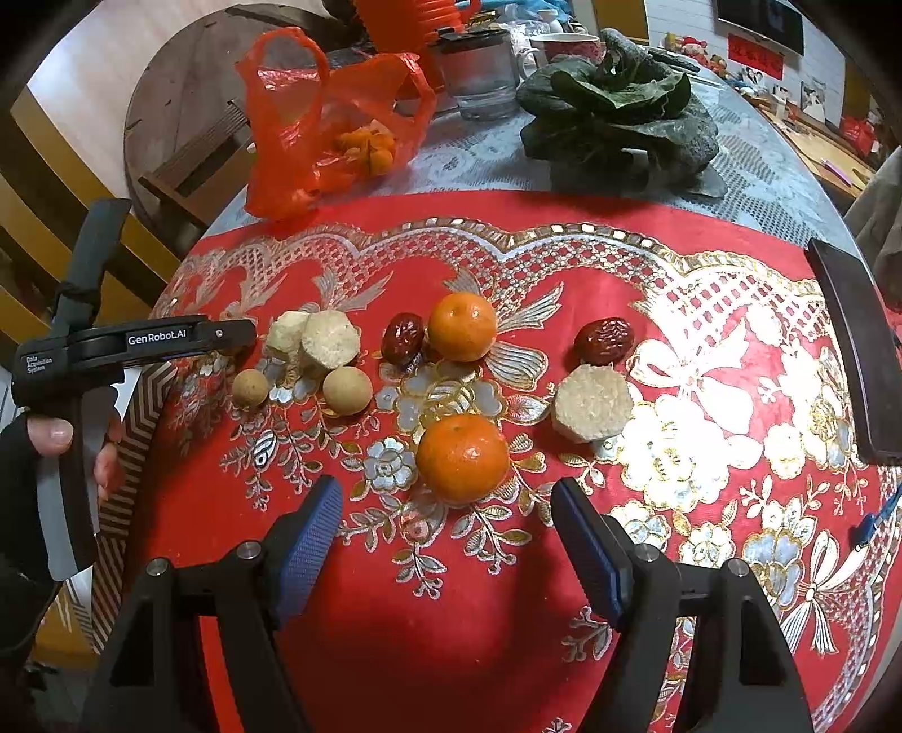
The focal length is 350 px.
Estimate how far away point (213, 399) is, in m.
0.221
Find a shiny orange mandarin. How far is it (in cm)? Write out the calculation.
Pixel: (463, 457)
Edges: (423, 482), (501, 433)
Size in pixels = sqrt((501 - 423)^2 + (482 - 433)^2) = 92 px
Real size: about 3.4 cm
Distance = focal length * real size / size in pixels = 350 * 3.4 / 92 = 12.9 cm
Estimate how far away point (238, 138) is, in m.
0.664
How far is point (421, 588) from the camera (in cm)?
12.9
